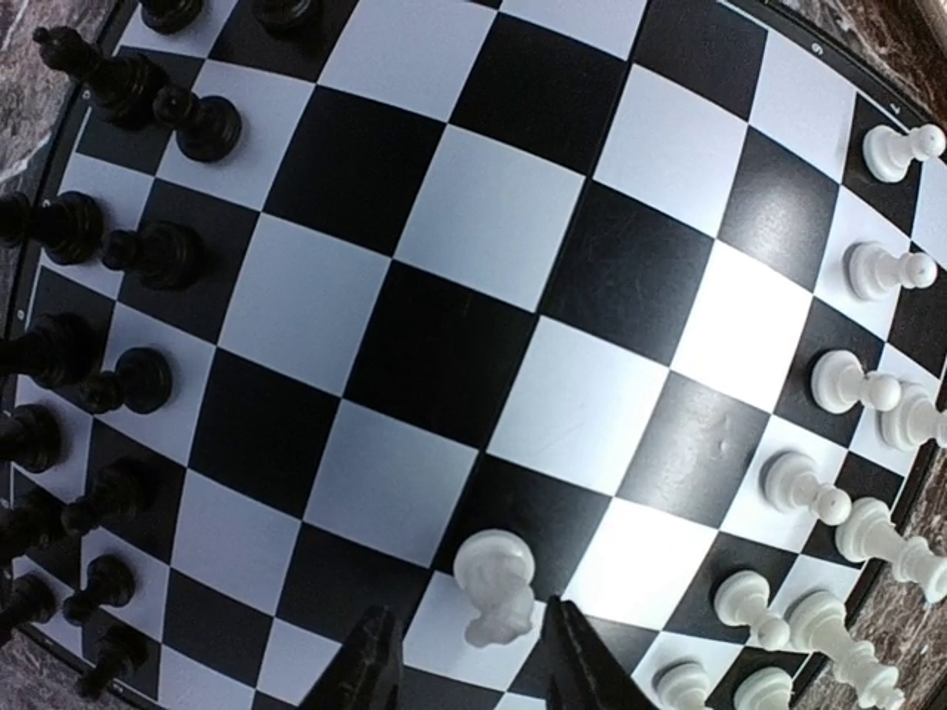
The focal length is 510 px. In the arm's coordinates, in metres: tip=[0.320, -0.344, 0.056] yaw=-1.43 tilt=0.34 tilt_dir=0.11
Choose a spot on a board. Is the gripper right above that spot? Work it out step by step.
Board: at (444, 355)
Going straight down, the gripper lands at: (473, 625)
Error right in the picture ≈ -0.005 m
Error up in the picture ≈ 0.052 m
Picture right, in the arm's axes = (cos(yaw), sin(yaw)) = (cos(-1.43), sin(-1.43)) = (0.140, -0.990)
Picture up, in the arm's axes = (-sin(yaw), cos(yaw)) = (0.990, 0.140)
Move = error right * picture right + error up * picture up = -0.005 * (0.140, -0.990) + 0.052 * (0.990, 0.140) = (0.051, 0.012) m
New position = tip + move = (0.320, -0.344) + (0.051, 0.012) = (0.371, -0.332) m
Distance to move = sqrt(0.051^2 + 0.012^2) = 0.052 m
Lined up (within 0.02 m)? 0.052 >= 0.02, so no
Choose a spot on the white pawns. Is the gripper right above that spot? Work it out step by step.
White pawns: at (850, 382)
Going straight down, the gripper lands at: (473, 625)
Error right in the picture ≈ 0.092 m
Error up in the picture ≈ 0.045 m
Picture right, in the arm's axes = (cos(yaw), sin(yaw)) = (cos(-1.43), sin(-1.43)) = (0.140, -0.990)
Picture up, in the arm's axes = (-sin(yaw), cos(yaw)) = (0.990, 0.140)
Move = error right * picture right + error up * picture up = 0.092 * (0.140, -0.990) + 0.045 * (0.990, 0.140) = (0.057, -0.085) m
New position = tip + move = (0.320, -0.344) + (0.057, -0.085) = (0.377, -0.429) m
Distance to move = sqrt(0.057^2 + (-0.085)^2) = 0.102 m
Lined up (within 0.02 m)? 0.102 >= 0.02, so no
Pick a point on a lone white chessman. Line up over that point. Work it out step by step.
Lone white chessman: at (496, 587)
Going straight down, the gripper lands at: (473, 625)
Error right in the picture ≈ 0.005 m
Error up in the picture ≈ 0.007 m
Picture right, in the arm's axes = (cos(yaw), sin(yaw)) = (cos(-1.43), sin(-1.43)) = (0.140, -0.990)
Picture up, in the arm's axes = (-sin(yaw), cos(yaw)) = (0.990, 0.140)
Move = error right * picture right + error up * picture up = 0.005 * (0.140, -0.990) + 0.007 * (0.990, 0.140) = (0.008, -0.004) m
New position = tip + move = (0.320, -0.344) + (0.008, -0.004) = (0.328, -0.348) m
Distance to move = sqrt(0.008^2 + (-0.004)^2) = 0.009 m
Already lined up (within 0.02 m)? 0.009 < 0.02, so yes
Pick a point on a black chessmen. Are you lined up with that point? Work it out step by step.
Black chessmen: at (163, 255)
Going straight down, the gripper lands at: (473, 625)
Error right in the picture ≈ -0.065 m
Error up in the picture ≈ 0.076 m
Picture right, in the arm's axes = (cos(yaw), sin(yaw)) = (cos(-1.43), sin(-1.43)) = (0.140, -0.990)
Picture up, in the arm's axes = (-sin(yaw), cos(yaw)) = (0.990, 0.140)
Move = error right * picture right + error up * picture up = -0.065 * (0.140, -0.990) + 0.076 * (0.990, 0.140) = (0.066, 0.075) m
New position = tip + move = (0.320, -0.344) + (0.066, 0.075) = (0.386, -0.269) m
Distance to move = sqrt(0.066^2 + 0.075^2) = 0.100 m
Lined up (within 0.02 m)? 0.100 >= 0.02, so no
